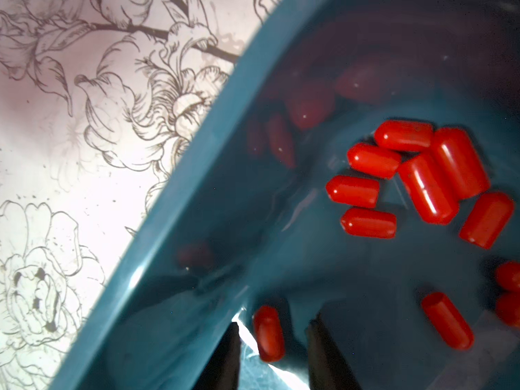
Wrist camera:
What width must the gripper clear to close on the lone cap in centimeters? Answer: I'd estimate 1.1 centimetres.
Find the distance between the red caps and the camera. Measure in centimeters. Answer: Close to 7.9 centimetres.
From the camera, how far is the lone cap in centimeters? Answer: Around 9.3 centimetres.
